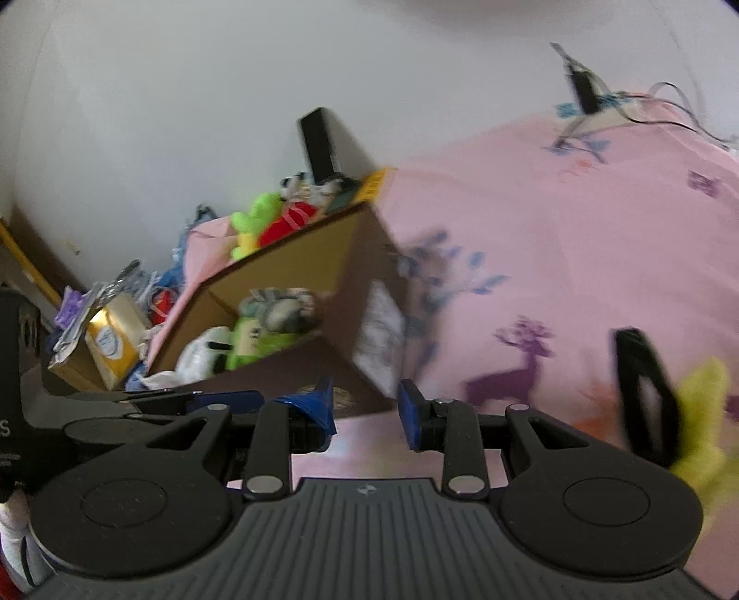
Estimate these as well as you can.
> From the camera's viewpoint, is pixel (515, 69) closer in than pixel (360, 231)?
No
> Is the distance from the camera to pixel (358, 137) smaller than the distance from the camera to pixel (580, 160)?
No
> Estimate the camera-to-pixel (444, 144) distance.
Approx. 64.8cm
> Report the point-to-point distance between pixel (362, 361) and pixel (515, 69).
Approx. 59.3cm
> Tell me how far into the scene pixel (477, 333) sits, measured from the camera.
Approx. 30.4cm
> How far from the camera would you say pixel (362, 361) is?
Approx. 26.6cm
